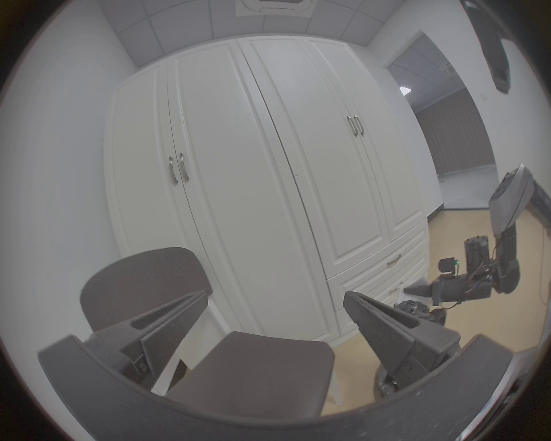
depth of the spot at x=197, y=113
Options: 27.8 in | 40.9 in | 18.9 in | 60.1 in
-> 18.9 in
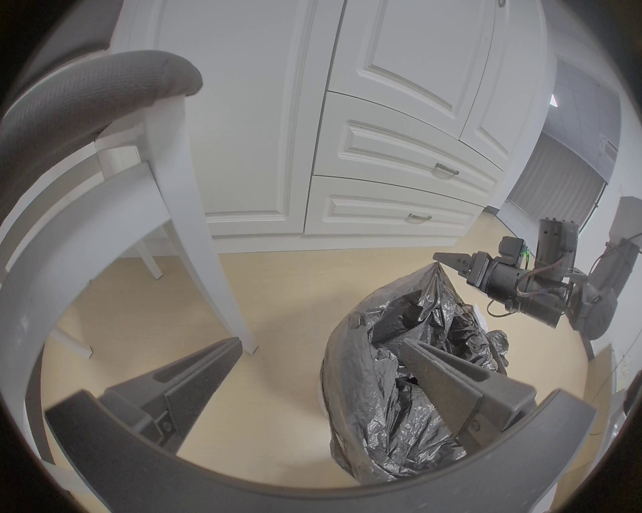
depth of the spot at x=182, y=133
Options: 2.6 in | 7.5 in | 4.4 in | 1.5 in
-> 2.6 in
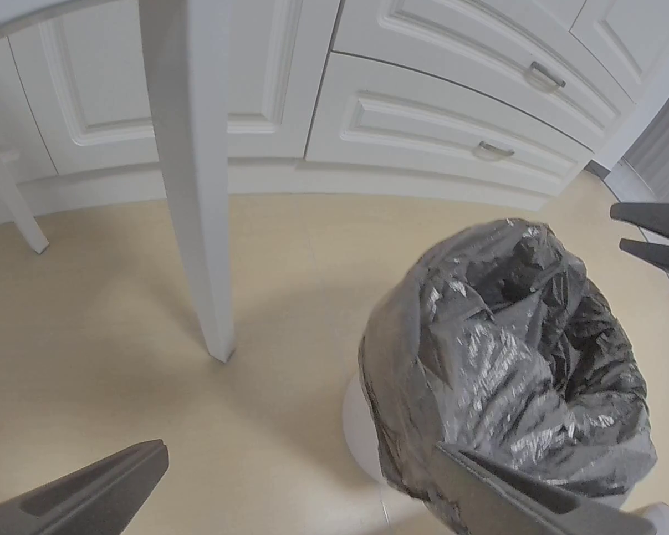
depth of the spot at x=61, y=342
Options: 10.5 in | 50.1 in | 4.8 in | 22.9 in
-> 10.5 in
